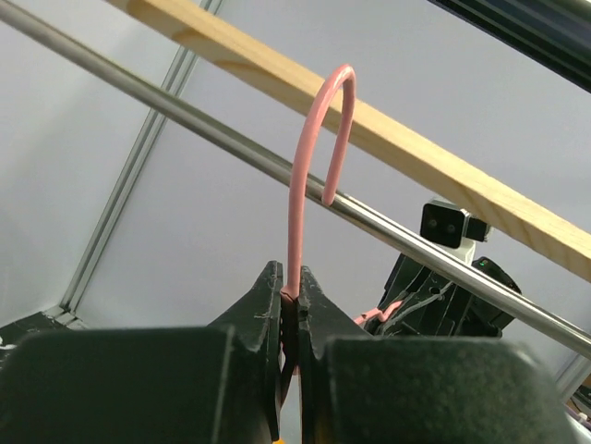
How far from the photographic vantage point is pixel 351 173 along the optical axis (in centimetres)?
75.9

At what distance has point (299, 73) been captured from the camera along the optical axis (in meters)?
0.14

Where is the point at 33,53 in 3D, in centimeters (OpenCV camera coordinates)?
(-33.7, -22.0, 45.7)

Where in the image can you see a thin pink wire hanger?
(295, 203)

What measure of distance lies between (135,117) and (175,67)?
137mm

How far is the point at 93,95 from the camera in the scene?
0.59m

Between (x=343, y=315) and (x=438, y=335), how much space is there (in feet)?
0.82

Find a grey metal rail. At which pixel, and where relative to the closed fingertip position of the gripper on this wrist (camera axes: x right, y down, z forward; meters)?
(186,126), offset (-0.045, -0.061, 0.004)

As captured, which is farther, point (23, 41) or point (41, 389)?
point (23, 41)

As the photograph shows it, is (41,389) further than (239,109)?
No

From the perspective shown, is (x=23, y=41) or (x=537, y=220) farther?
(x=23, y=41)

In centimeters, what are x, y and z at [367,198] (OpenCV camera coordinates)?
(15.0, -5.7, 76.2)

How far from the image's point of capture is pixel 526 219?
141mm

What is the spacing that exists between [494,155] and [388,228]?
669 mm

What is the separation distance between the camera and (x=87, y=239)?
2.617 feet

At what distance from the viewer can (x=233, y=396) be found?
0.03 m

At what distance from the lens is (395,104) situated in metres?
0.71

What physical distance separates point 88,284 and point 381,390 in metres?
0.97

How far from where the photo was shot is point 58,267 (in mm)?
755
